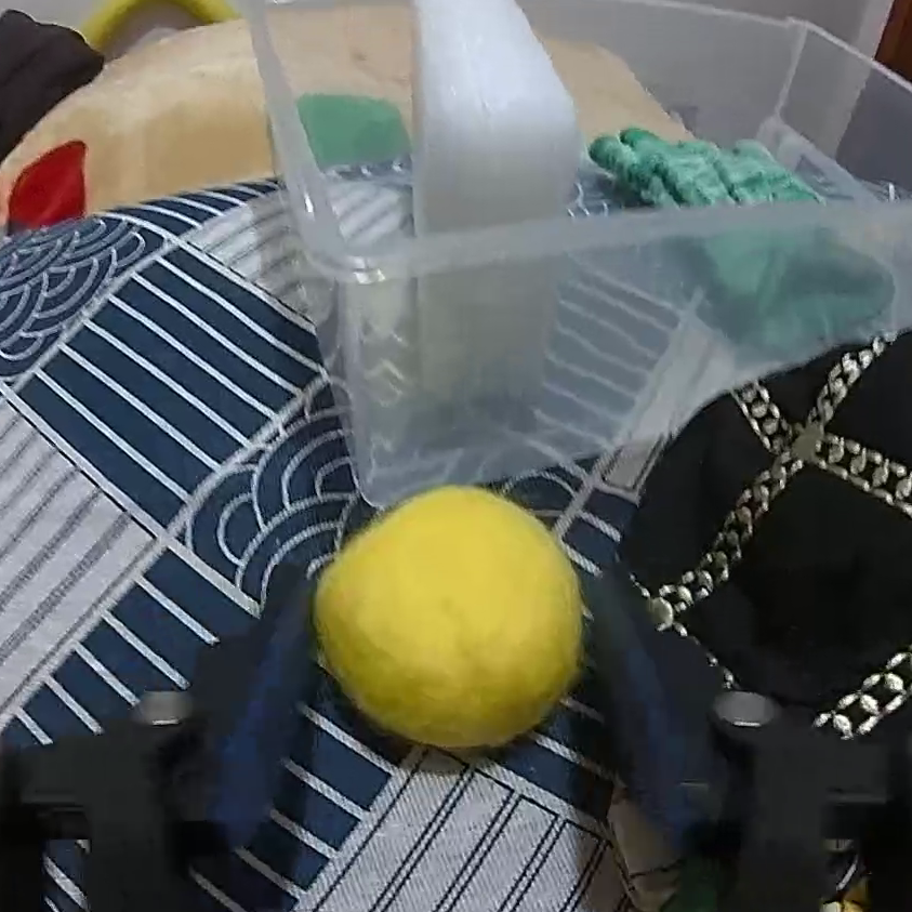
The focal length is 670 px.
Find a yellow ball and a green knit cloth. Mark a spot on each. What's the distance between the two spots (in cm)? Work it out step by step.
Yellow ball: pixel (446, 615), depth ~ 10.0 cm
Green knit cloth: pixel (801, 292), depth ~ 13.5 cm
Difference in the image plane ~ 9.9 cm
Depth difference = 13.5 - 10.0 = 3.5 cm
Distance = sqrt(difference in the image plane**2 + depth difference**2) = sqrt(9.9**2 + 3.5**2) = 10.5 cm
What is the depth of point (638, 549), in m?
0.14
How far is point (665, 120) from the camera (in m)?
0.27
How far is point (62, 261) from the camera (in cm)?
19.0
